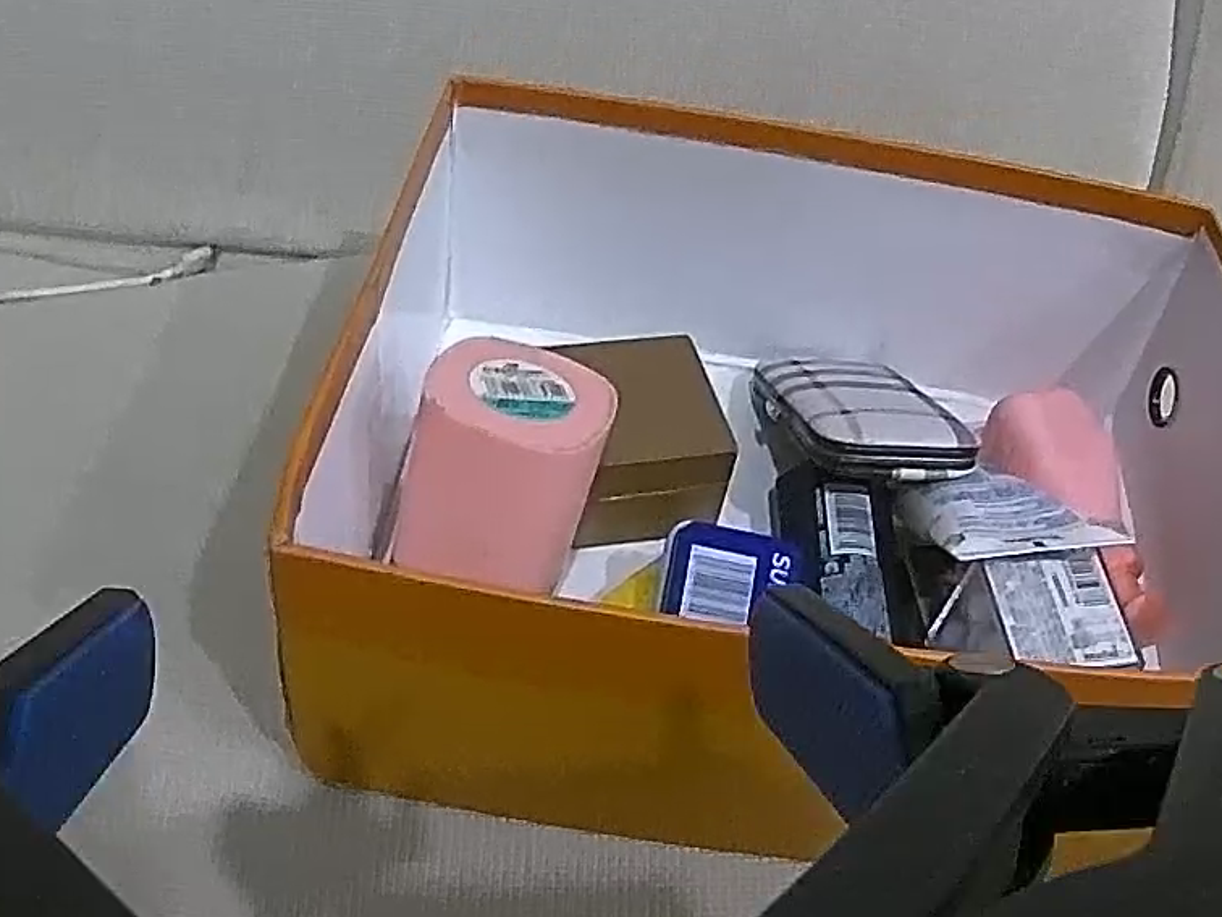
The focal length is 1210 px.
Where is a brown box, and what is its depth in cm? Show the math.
Pixel: (655, 437)
Endpoints: (636, 339), (660, 541)
Apparent size = √((660 − 636)² + (541 − 339)²) = 203 px
Real size ≈ 7.0 cm
Depth = focal length × real size ÷ apparent size = 1210 × 7.0 ÷ 203 = 41.7 cm
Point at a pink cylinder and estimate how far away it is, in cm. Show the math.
Pixel: (501, 461)
Endpoints: (408, 443), (591, 488)
Apparent size = √((591 − 408)² + (488 − 443)²) = 188 px
Real size ≈ 5.2 cm
Depth = focal length × real size ÷ apparent size = 1210 × 5.2 ÷ 188 = 33.5 cm
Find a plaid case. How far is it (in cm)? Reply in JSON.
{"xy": [857, 419], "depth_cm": 38.6}
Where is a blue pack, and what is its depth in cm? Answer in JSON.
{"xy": [718, 570], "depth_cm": 33.4}
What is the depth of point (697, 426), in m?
0.385
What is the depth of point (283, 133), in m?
0.541
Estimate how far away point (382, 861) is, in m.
0.319
